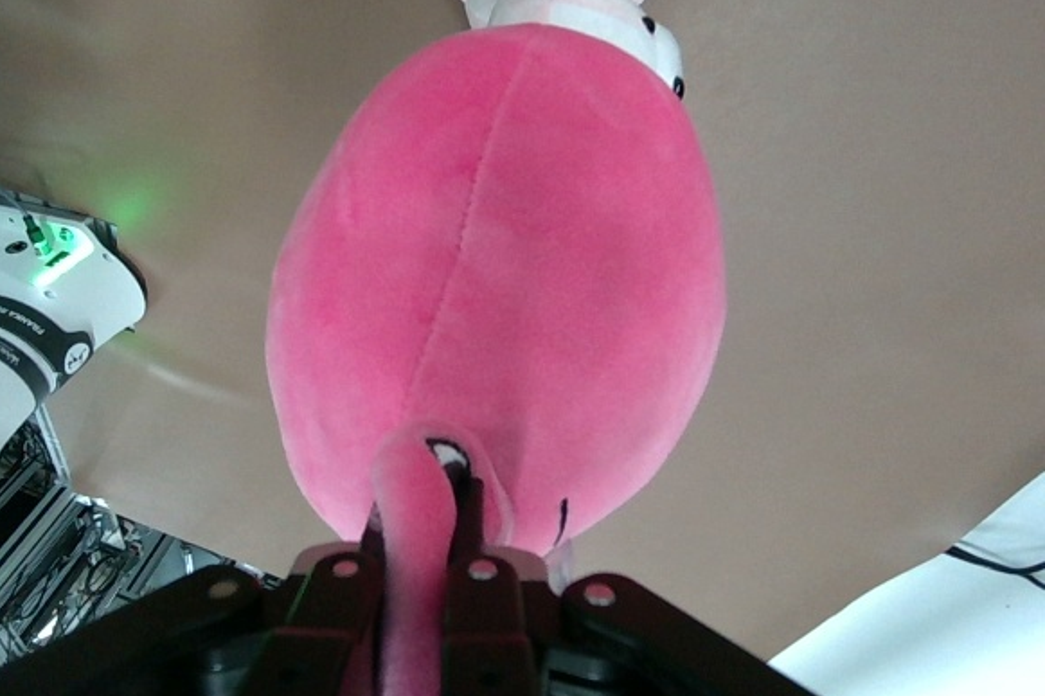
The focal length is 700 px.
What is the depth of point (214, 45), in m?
0.59
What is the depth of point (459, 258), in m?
0.17
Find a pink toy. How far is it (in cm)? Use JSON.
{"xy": [499, 277], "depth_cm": 17.3}
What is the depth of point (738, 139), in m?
0.51
